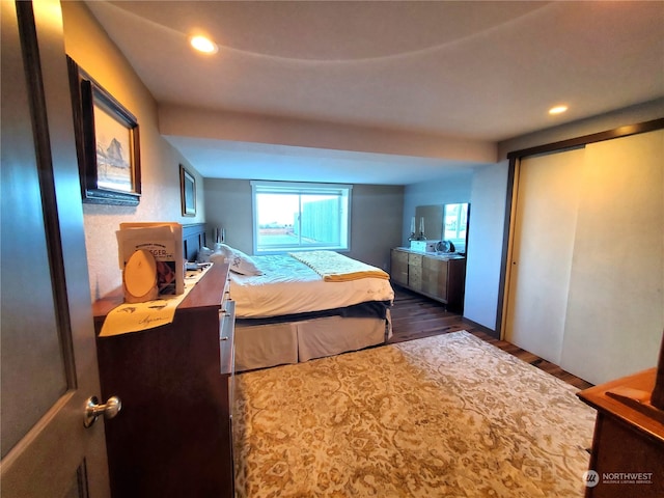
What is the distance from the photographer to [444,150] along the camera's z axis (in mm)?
2789

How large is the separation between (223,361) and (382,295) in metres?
1.94

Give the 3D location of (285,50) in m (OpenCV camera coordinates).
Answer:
(-0.23, -1.00, 1.33)

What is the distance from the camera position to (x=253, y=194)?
4957mm

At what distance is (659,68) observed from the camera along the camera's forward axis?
1.48 metres

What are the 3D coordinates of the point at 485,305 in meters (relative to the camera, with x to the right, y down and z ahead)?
(1.91, 0.70, 3.31)

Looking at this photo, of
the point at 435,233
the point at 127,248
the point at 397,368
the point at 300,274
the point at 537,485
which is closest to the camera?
the point at 127,248

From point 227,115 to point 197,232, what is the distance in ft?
5.63

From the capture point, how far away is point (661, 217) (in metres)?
1.89

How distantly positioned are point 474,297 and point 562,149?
1.86 meters

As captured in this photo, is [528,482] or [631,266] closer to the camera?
[528,482]

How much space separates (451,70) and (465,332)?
9.46 feet

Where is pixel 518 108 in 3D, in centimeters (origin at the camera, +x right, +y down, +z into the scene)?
(143, -108, 203)

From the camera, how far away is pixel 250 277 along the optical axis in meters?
2.80

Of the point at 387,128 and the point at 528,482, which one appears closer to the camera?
the point at 528,482

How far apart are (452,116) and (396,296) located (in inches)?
128

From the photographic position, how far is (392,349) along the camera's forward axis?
2.84m

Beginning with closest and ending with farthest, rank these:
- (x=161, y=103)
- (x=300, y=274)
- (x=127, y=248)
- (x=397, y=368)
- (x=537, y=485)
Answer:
(x=127, y=248) → (x=537, y=485) → (x=161, y=103) → (x=397, y=368) → (x=300, y=274)

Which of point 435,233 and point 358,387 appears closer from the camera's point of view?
point 358,387

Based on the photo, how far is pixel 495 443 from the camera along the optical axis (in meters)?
1.66

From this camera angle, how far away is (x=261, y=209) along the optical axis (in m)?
5.17

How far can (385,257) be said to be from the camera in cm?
600

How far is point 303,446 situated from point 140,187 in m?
1.81
